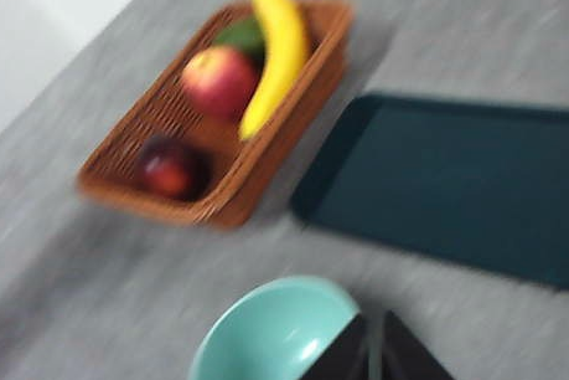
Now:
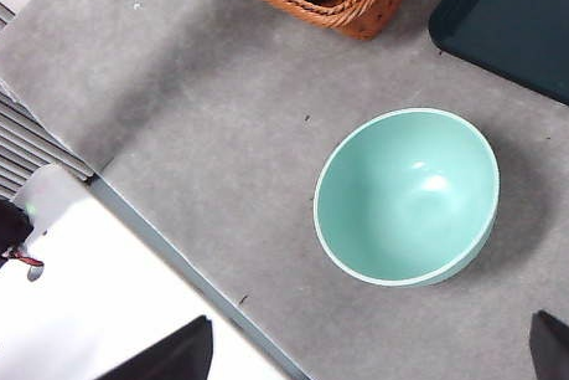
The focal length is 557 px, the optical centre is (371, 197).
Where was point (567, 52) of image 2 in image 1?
[410, 211]
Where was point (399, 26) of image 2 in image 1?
[264, 211]
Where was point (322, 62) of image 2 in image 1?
[196, 255]
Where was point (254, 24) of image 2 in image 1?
[127, 230]
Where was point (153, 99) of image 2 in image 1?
[20, 322]
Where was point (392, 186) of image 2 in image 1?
[272, 362]
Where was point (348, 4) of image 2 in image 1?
[210, 199]
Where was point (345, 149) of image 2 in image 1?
[217, 333]
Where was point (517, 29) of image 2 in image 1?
[366, 198]
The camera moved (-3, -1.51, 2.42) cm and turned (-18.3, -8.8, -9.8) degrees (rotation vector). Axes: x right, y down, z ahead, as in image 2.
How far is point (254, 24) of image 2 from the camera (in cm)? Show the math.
Match in image 1: (127, 230)
Lens distortion: small
Without the rotation = (127, 230) rotated by (18.3, 8.8, 9.8) degrees = (229, 17)
Disparity in x = 229 − 254 = -25 px
Pixels from centre = 229 − 371 = -142 px
Depth = (focal length × move right − pixels from centre × move ahead) / disparity = (557 × (-3) − (-142) × 2.42) / (-25) = (-1671 − (-343.64)) / (-25) = -1327.36 / (-25) = 53.1 cm
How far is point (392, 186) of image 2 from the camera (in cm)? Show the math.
Match in image 1: (272, 362)
Lens distortion: small
Without the rotation = (272, 362) rotated by (18.3, 8.8, 9.8) degrees = (351, 168)
Disparity in x = 351 − 392 = -41 px
Pixels from centre = 351 − 371 = -20 px
Depth = (focal length × move right − pixels from centre × move ahead) / disparity = (557 × (-3) − (-20) × 2.42) / (-41) = (-1671 − (-48.4)) / (-41) = -1622.6 / (-41) = 39.6 cm
